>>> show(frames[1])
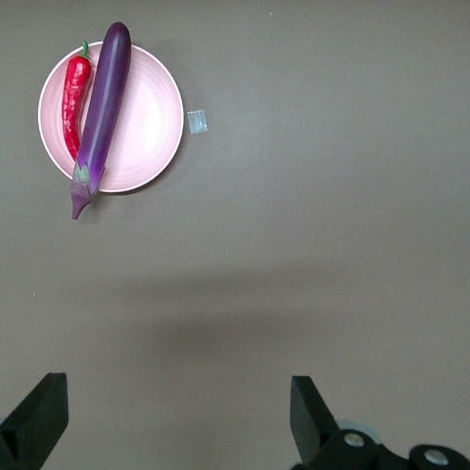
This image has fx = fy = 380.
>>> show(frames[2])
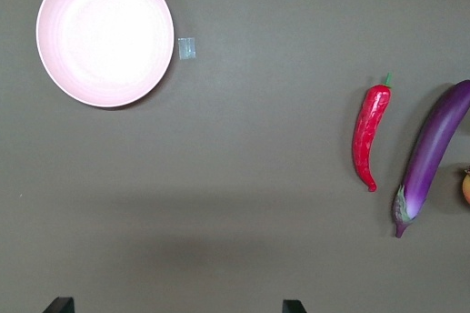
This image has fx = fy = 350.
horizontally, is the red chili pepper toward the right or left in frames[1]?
Left.
